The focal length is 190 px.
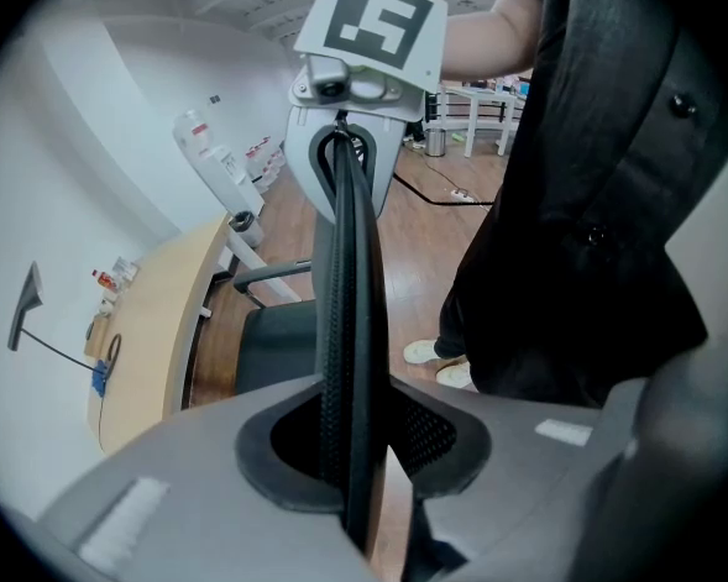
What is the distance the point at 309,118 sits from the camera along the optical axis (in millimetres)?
104

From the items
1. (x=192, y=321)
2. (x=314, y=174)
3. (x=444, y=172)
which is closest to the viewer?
(x=314, y=174)

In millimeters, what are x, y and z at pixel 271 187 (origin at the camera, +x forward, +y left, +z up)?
(2246, 1321, 1474)

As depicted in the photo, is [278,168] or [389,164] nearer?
[389,164]

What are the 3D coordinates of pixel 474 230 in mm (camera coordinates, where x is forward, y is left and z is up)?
(1274, -851, 457)

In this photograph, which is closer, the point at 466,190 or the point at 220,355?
the point at 220,355

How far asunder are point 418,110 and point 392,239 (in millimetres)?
1298

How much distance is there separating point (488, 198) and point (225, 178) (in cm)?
252.1

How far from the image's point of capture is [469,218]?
4.369 ft

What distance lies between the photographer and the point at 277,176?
2.414 meters

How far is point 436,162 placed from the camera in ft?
5.817

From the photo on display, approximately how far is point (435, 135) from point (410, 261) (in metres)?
1.690

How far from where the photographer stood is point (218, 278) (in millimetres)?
1491

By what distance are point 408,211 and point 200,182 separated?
1847 mm

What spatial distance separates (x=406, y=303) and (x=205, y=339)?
1.624 m

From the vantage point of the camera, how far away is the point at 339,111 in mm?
107

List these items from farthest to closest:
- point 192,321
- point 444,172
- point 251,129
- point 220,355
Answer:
point 251,129 → point 444,172 → point 220,355 → point 192,321

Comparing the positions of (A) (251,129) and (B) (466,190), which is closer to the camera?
(B) (466,190)

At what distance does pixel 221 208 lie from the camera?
1410 mm

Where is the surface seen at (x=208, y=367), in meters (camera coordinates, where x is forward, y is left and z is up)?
(1.141, 1.203, -0.619)

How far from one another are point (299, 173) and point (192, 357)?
6.041ft

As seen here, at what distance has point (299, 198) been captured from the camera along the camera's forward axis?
1934 millimetres

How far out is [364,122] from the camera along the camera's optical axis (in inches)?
4.51
